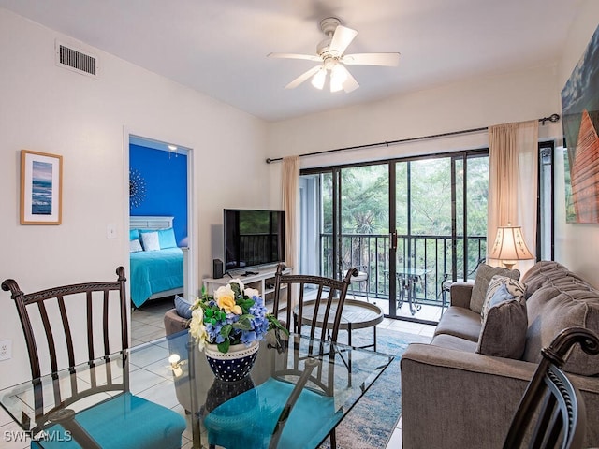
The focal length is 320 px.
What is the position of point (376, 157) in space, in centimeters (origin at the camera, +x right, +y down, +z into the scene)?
(97, -84, 400)

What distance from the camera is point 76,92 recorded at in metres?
2.60

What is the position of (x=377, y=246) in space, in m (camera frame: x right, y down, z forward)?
(1.08, 0.30, 4.42)

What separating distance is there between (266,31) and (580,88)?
7.19 ft

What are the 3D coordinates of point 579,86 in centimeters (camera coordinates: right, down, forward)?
(179, -88, 204)

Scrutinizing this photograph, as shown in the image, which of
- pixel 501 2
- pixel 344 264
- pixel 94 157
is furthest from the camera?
pixel 344 264

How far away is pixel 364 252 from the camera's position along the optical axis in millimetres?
4539

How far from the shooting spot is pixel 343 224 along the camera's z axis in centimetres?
452

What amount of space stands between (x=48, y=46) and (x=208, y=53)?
1.19m

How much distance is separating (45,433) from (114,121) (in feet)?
8.40

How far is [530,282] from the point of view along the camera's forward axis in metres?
2.35

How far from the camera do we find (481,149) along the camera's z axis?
347 cm

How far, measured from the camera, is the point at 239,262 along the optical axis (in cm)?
389

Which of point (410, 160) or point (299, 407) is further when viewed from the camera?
point (410, 160)

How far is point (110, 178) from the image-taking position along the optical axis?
9.26ft

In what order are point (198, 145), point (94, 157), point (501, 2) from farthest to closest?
point (198, 145), point (94, 157), point (501, 2)

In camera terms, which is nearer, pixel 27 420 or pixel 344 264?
pixel 27 420

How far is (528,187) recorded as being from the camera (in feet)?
10.2

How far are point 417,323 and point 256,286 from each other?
204cm

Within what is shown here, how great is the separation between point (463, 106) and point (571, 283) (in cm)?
234

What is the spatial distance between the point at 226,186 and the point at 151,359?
8.86 feet

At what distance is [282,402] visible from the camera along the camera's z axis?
1.25m

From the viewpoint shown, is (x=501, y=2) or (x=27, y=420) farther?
(x=501, y=2)
